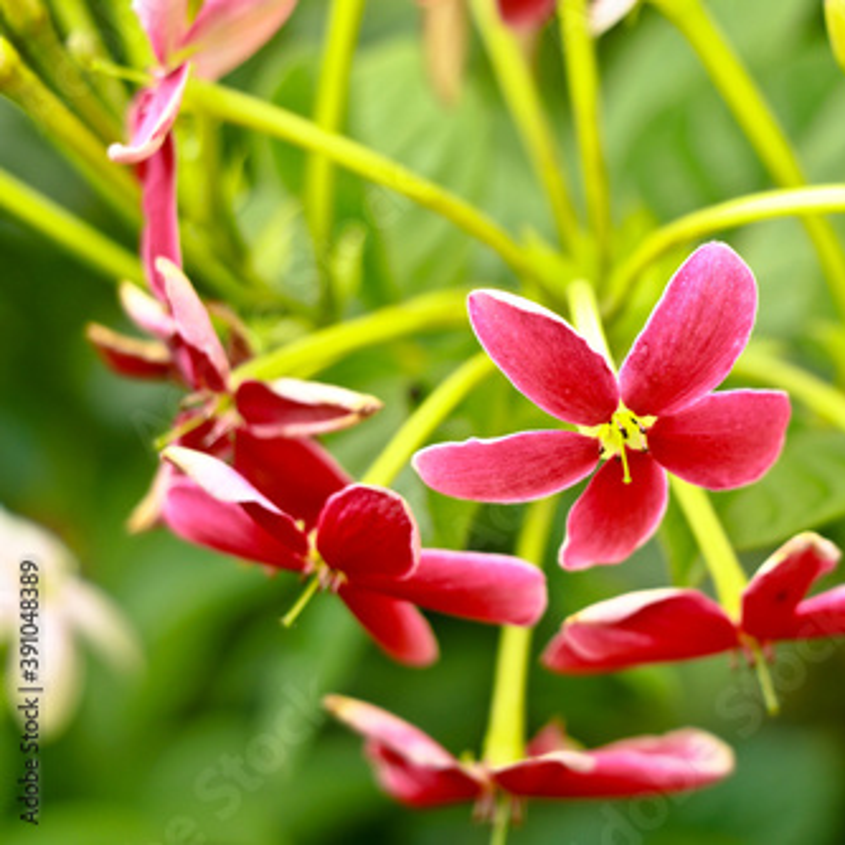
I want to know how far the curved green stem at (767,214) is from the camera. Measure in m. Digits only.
0.208
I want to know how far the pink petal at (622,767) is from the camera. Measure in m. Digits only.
0.213
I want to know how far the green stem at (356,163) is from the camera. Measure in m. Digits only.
0.219
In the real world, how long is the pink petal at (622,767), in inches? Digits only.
0.9
